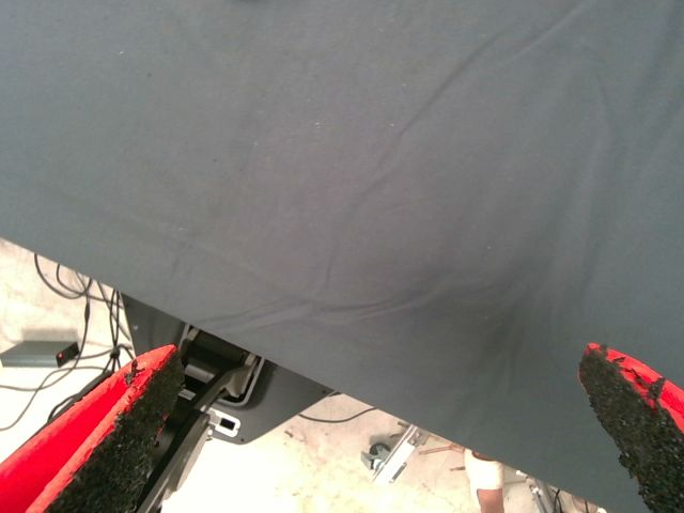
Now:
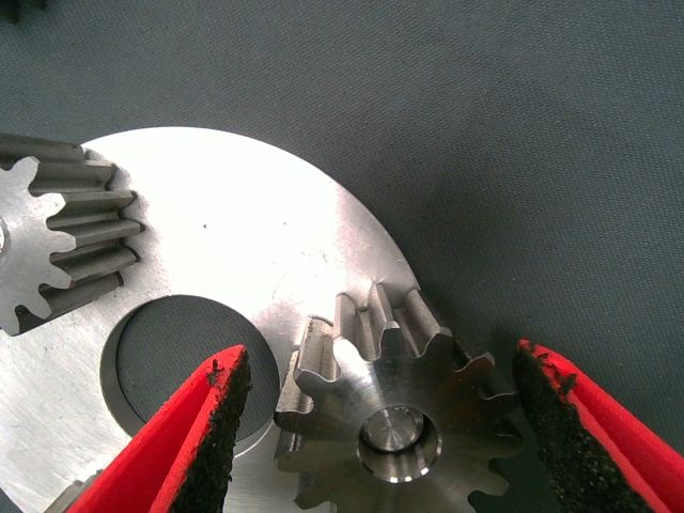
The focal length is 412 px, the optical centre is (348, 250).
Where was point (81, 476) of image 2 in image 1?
out of view
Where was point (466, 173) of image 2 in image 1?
out of view
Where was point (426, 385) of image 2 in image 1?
out of view
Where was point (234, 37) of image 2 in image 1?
out of view
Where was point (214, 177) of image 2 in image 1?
out of view
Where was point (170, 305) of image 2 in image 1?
out of view
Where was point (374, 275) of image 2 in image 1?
out of view
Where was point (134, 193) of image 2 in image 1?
out of view
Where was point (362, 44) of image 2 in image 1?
out of view
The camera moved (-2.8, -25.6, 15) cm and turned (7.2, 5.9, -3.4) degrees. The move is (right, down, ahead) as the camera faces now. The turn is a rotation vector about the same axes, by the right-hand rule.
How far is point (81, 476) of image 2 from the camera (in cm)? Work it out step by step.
Match in image 1: out of view, so can't triangulate
Depth by eye: about 12.0 cm
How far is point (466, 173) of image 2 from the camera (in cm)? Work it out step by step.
Match in image 1: out of view, so can't triangulate
Depth by eye: about 11.2 cm
